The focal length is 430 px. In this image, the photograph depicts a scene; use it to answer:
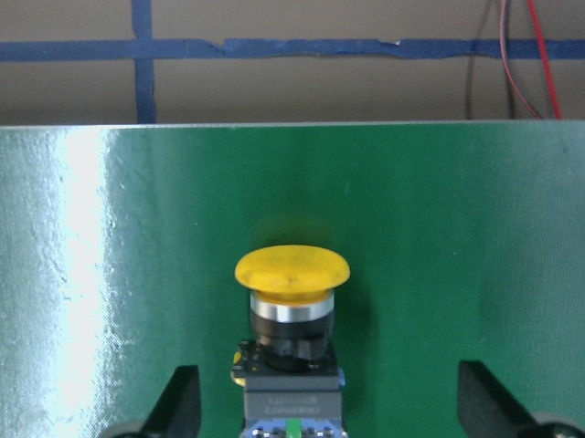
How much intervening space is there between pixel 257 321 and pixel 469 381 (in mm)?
72

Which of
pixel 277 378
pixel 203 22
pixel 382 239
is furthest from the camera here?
pixel 203 22

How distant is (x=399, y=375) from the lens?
172 millimetres

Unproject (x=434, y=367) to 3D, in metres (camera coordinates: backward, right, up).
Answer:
(-0.172, 0.057, -0.060)

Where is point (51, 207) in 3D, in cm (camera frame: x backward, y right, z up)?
(-16.3, -9.3, 0.4)

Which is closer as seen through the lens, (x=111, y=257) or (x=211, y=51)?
(x=111, y=257)

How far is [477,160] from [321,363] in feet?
0.313

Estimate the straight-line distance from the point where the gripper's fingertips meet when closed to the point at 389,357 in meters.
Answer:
0.029

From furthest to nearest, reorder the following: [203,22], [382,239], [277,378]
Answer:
1. [203,22]
2. [382,239]
3. [277,378]

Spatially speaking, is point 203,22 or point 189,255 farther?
point 203,22

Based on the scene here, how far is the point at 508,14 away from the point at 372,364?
0.186m

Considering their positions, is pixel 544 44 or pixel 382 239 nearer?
pixel 382 239

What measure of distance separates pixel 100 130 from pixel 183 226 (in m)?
0.047

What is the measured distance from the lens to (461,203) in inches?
6.44

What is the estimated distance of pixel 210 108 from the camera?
0.729ft

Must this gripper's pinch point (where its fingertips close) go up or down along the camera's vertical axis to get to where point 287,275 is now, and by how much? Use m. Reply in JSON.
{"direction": "up", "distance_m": 0.038}

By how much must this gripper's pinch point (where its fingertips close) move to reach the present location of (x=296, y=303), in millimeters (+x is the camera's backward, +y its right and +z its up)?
(15, -11, 29)

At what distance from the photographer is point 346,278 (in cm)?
15.5

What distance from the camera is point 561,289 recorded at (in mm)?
169

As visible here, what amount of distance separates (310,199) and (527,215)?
84mm

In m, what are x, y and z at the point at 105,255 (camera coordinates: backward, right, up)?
(-0.166, -0.074, -0.014)

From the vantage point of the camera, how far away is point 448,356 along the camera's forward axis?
172 millimetres

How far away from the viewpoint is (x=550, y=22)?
21.5 centimetres

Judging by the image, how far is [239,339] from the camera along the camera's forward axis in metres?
0.170

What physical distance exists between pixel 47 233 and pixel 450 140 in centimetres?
15.8

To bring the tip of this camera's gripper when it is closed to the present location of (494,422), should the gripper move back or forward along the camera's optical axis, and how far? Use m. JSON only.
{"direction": "back", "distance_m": 0.042}

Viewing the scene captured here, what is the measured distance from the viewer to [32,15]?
0.705 feet
